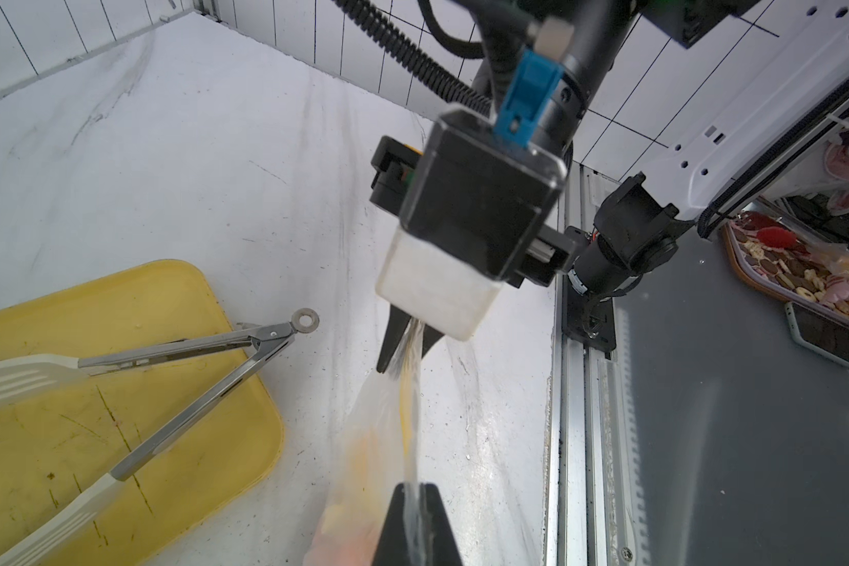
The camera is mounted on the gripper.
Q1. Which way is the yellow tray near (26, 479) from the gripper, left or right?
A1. Left.

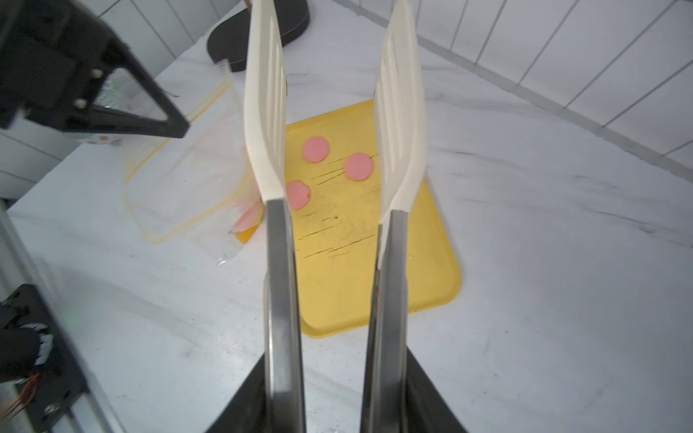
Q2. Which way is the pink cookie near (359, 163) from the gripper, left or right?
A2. Right.

